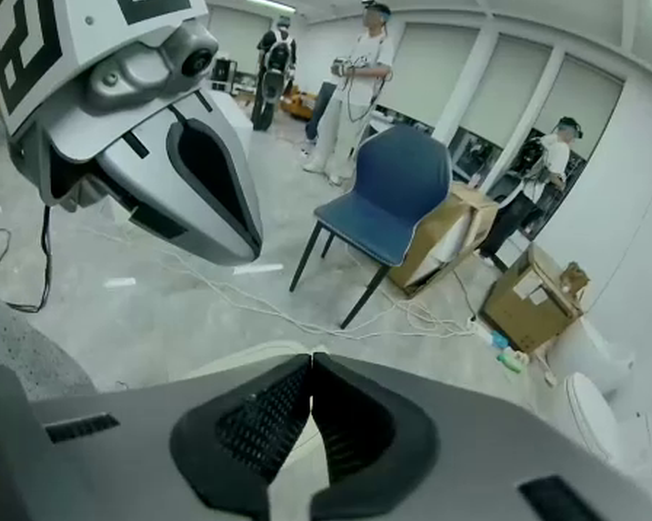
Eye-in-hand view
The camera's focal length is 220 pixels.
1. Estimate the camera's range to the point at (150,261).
Its depth is about 0.92 meters.
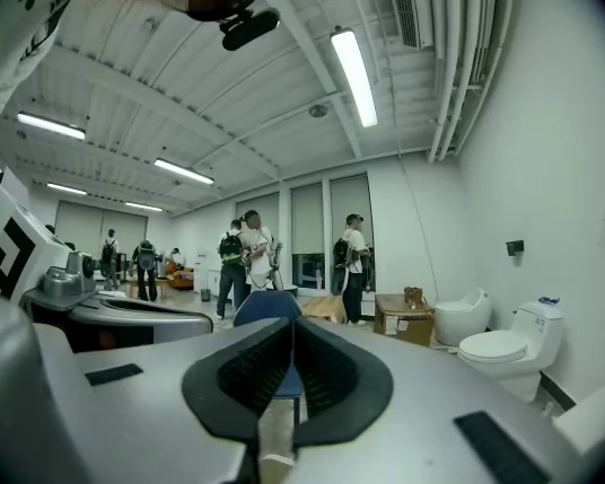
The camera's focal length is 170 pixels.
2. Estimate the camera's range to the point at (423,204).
Its depth is about 2.48 meters.
